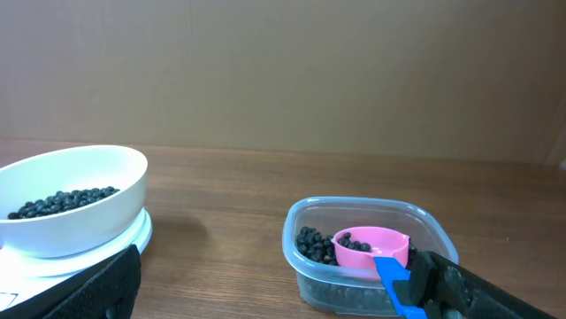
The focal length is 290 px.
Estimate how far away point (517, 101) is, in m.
0.565
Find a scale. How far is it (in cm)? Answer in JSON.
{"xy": [30, 275], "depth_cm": 27.9}
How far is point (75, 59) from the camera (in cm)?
58.8
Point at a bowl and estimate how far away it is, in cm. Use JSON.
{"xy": [57, 235], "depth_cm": 26.1}
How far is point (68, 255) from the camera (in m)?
0.283
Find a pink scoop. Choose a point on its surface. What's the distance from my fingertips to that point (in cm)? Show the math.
Where the fingertips would meet: pixel (279, 264), depth: about 9.5 cm
Pink scoop: pixel (387, 242), depth: about 31.2 cm
Ahead = object depth - fingertip depth = 31.2 - 9.5 = 21.7 cm
Right of the fingertips: about 11.8 cm
Down from the fingertips: about 5.6 cm
Distance = sqrt(ahead^2 + right^2 + down^2) = sqrt(21.7^2 + 11.8^2 + 5.6^2) = 25.3 cm
